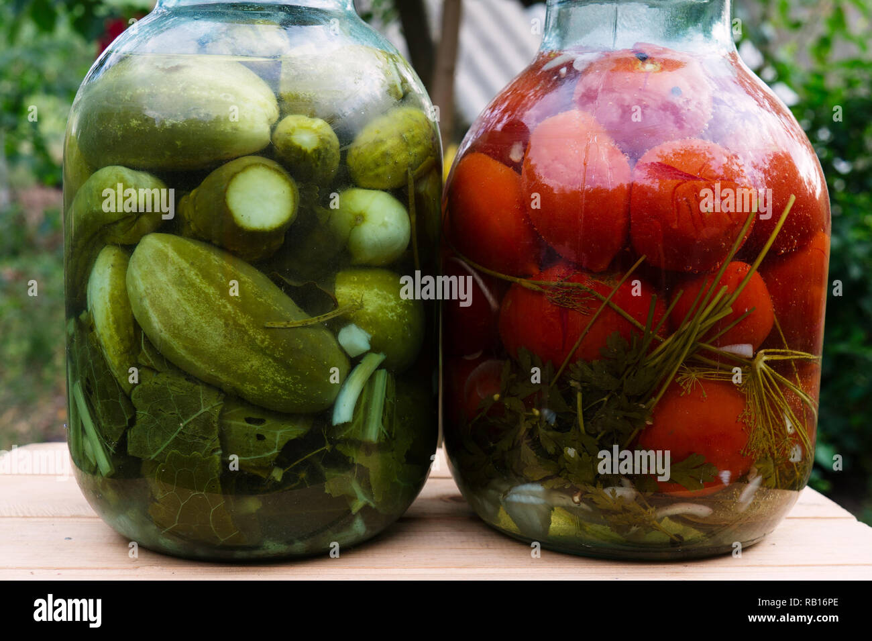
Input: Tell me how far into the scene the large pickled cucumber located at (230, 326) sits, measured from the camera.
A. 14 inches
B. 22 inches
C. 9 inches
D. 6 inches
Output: B.
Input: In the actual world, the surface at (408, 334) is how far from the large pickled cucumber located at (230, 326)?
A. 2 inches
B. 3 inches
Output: B.
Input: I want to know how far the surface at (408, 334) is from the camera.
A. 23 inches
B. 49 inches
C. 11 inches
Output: A.
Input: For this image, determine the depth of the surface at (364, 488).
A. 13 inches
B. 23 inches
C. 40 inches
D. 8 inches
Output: B.
